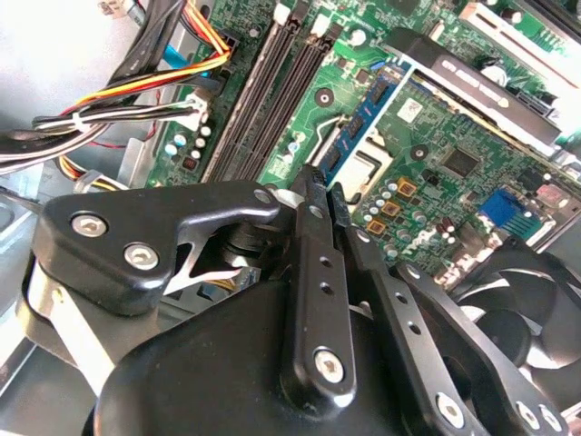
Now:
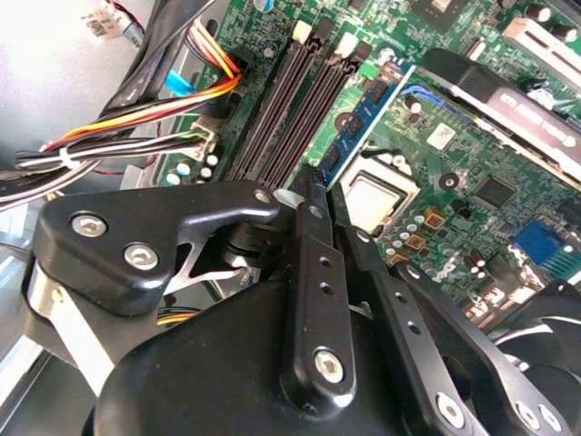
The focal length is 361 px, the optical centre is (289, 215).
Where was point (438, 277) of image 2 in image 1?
[414, 244]
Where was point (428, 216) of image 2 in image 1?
[400, 184]
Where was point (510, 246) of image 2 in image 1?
[477, 214]
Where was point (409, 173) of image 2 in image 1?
[383, 144]
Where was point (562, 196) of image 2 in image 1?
[521, 166]
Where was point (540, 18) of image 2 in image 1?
[489, 2]
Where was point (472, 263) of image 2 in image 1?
[443, 230]
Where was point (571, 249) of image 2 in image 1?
[530, 214]
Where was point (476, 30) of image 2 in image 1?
[436, 13]
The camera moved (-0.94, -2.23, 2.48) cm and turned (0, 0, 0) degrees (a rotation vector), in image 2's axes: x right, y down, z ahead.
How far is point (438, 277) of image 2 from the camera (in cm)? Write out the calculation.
Same point in image 1: (414, 244)
Lens distortion: small
Without the rotation = (414, 244) rotated by (0, 0, 0) degrees = (414, 244)
Shift in y = 244 - 277 = -33 px
Pixels from centre = 244 - 215 = 29 px
Depth = (focal length * move down - pixels from centre * move ahead) / shift = (361 * (-2.23) - 29 * 2.48) / (-33) = (-805.03 - 71.92) / (-33) = -876.95 / (-33) = 26.6 cm
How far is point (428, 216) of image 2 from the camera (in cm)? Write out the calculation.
Same point in image 1: (400, 184)
Lens distortion: small
Without the rotation = (400, 184) rotated by (0, 0, 0) degrees = (400, 184)
Shift in y = 184 - 216 = -32 px
Pixels from centre = 184 - 215 = -31 px
Depth = (focal length * move down - pixels from centre * move ahead) / shift = (361 * (-2.23) - (-31) * 2.48) / (-32) = (-805.03 - (-76.88)) / (-32) = -728.15 / (-32) = 22.8 cm
